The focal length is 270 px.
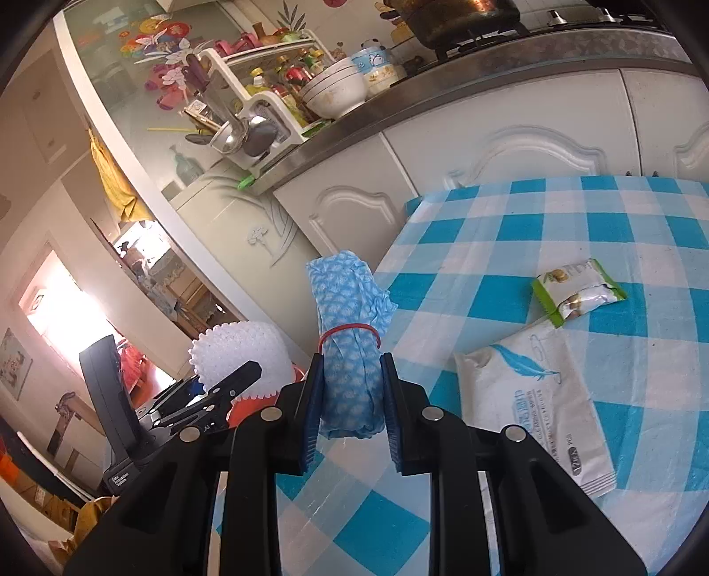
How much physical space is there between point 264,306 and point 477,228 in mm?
669

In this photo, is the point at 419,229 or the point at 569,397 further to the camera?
the point at 419,229

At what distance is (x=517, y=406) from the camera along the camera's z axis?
0.143 meters

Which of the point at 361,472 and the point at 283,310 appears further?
the point at 283,310

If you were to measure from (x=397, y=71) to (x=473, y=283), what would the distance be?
591mm

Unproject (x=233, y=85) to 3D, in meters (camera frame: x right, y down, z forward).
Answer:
(-0.282, -0.476, 0.442)

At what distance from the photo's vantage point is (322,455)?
0.211 m

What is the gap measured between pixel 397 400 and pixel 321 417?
39 millimetres

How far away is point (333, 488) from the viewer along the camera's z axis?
7.12 inches

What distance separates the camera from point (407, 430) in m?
0.071

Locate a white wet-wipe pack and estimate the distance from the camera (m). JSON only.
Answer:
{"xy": [541, 403], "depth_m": 0.136}

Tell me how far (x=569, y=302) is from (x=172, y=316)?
9.505 feet

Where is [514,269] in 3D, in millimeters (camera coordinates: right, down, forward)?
(160, -24, 243)

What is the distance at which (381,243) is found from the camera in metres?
0.649

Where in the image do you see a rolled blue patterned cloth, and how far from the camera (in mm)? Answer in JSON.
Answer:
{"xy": [350, 355], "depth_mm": 111}

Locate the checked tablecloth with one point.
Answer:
(598, 222)

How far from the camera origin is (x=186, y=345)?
2.279m

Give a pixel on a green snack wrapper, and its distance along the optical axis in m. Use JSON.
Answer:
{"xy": [576, 293], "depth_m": 0.159}

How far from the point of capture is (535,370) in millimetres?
153

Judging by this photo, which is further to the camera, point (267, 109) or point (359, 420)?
point (267, 109)

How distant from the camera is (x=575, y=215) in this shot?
235 mm
